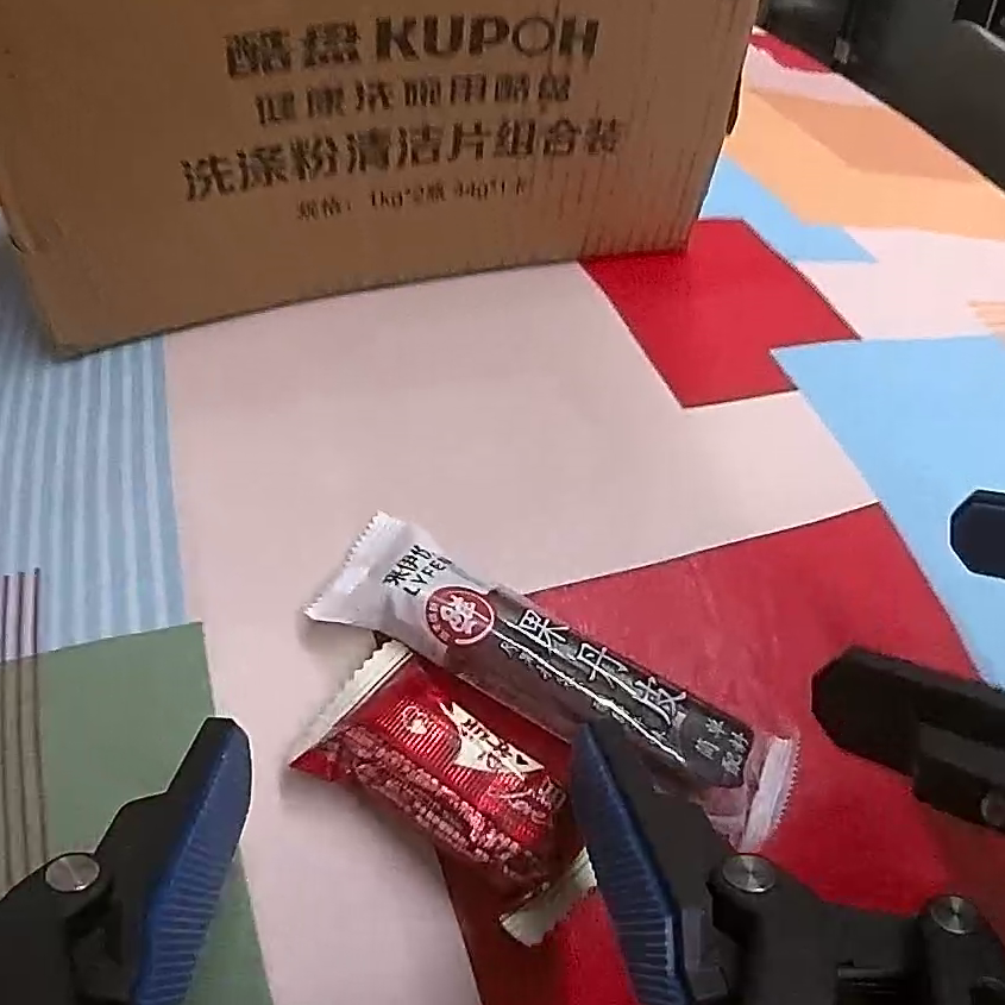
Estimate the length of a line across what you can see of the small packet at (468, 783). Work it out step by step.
Physical size ≈ 2.8 cm
Endpoints: (428, 836), (519, 717)
Size in the image = √((519 − 428)² + (836 − 717)²) = 150 px
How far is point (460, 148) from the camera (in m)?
0.190
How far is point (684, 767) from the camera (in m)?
0.124
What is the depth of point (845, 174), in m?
0.322
